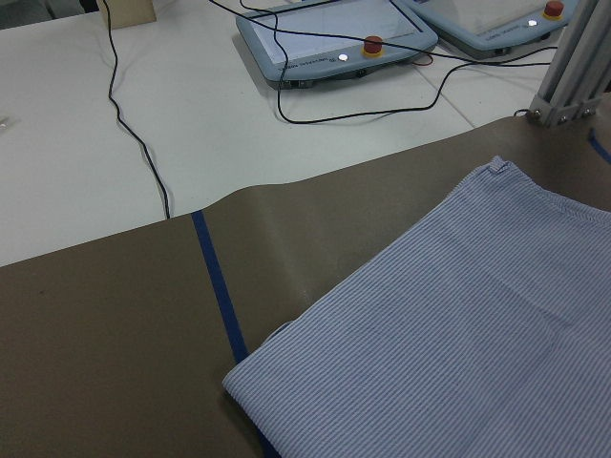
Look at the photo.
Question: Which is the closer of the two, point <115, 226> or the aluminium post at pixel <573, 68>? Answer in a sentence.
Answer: The aluminium post at pixel <573, 68> is closest.

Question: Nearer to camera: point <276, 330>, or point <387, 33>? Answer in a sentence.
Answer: Point <276, 330> is in front.

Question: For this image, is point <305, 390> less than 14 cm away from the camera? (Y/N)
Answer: N

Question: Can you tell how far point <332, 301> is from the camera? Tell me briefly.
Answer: About 34 cm from the camera.

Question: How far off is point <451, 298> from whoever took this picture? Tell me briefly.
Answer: About 34 cm.

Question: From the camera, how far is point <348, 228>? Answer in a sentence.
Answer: It's about 39 cm away.

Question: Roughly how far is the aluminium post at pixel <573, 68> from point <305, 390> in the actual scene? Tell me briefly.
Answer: Roughly 38 cm in a straight line.

